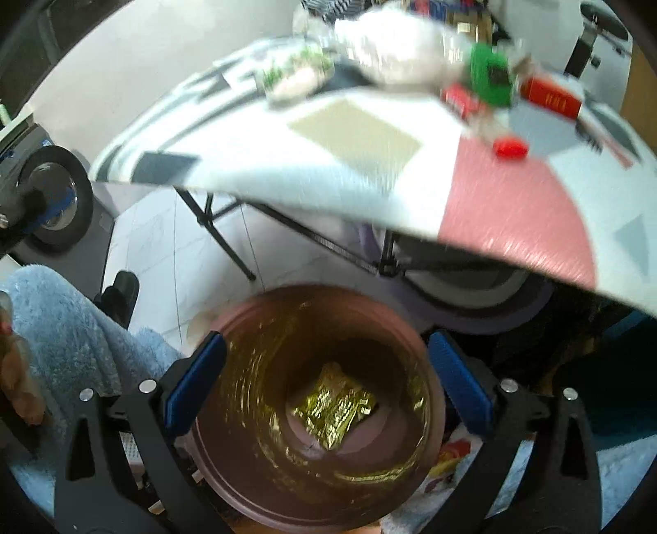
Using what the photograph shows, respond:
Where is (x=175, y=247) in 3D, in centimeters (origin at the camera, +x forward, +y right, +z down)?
(82.4, -57.7, -6.1)

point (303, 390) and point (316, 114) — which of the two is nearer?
point (316, 114)

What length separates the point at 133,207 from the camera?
3.500 ft

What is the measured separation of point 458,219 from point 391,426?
370 mm

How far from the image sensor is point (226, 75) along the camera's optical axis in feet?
0.97

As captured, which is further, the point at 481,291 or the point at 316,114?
the point at 481,291

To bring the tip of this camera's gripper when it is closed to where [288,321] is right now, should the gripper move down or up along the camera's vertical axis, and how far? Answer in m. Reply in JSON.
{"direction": "down", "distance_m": 0.035}

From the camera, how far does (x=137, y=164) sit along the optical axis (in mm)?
185

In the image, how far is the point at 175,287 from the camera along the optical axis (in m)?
0.73

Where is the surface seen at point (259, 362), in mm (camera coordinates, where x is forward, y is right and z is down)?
(335, -101, 144)

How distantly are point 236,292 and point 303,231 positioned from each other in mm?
430

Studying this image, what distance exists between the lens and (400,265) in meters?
0.35

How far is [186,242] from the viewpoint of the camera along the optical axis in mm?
821

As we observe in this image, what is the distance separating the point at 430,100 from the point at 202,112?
21.9 centimetres

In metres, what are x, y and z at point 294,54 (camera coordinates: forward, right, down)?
(0.135, -0.025, -0.151)

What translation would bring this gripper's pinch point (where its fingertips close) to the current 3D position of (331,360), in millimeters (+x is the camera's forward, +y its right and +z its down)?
(281, 4, 129)

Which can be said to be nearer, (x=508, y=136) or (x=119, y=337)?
(x=508, y=136)

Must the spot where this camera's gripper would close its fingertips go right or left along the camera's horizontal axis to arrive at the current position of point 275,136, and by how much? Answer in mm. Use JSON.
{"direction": "left", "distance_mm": 34}

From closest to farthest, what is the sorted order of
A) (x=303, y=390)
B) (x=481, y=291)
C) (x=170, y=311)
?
(x=481, y=291) → (x=303, y=390) → (x=170, y=311)

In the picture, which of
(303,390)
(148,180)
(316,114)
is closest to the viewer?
(316,114)

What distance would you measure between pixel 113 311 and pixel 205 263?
0.42m

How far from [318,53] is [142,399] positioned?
0.22 metres

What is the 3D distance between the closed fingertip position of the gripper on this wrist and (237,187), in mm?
94

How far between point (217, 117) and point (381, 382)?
1.366 feet

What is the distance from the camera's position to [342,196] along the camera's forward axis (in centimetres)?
11.0

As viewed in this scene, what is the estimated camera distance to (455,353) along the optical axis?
0.09m

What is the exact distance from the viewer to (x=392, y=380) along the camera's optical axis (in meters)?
0.35
